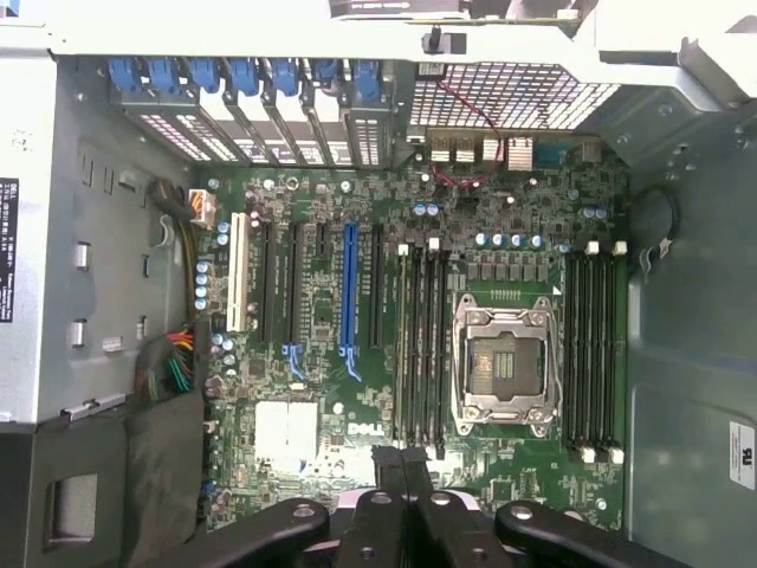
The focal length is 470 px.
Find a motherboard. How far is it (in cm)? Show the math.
Position in the image: (400, 308)
Edges: (211, 340), (625, 339)
Span in the image = √((625 - 211)² + (340 - 339)²) = 414 px
Real span ≈ 30.5 cm
Depth = focal length · real span / span in the image = 470 · 30.5 / 414 = 34.6 cm
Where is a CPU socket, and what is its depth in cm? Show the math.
Position in the image: (505, 381)
Edges: (505, 422), (507, 308)
Span in the image = √((507 - 505)² + (422 - 308)²) = 114 px
Real span ≈ 8.2 cm
Depth = focal length · real span / span in the image = 470 · 8.2 / 114 = 33.8 cm
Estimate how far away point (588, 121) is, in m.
0.296
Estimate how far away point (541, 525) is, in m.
0.088
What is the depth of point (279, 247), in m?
0.348
